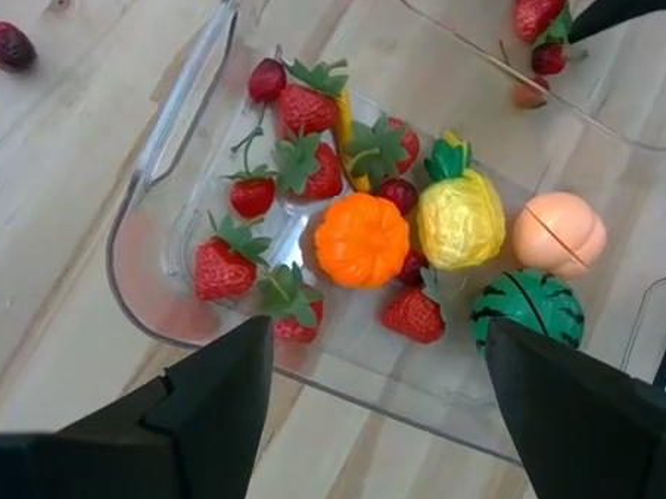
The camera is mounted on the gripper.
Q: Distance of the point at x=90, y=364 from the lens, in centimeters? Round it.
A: Estimated at 25 centimeters.
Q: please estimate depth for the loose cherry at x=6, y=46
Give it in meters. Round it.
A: Close to 0.23 meters.
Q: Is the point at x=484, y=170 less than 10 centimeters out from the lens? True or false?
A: False.
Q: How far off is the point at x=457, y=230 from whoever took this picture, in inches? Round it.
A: I'd estimate 10 inches.
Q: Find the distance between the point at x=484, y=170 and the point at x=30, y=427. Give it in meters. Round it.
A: Best guess: 0.30 meters.
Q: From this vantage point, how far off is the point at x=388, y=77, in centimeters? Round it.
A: I'd estimate 30 centimeters.
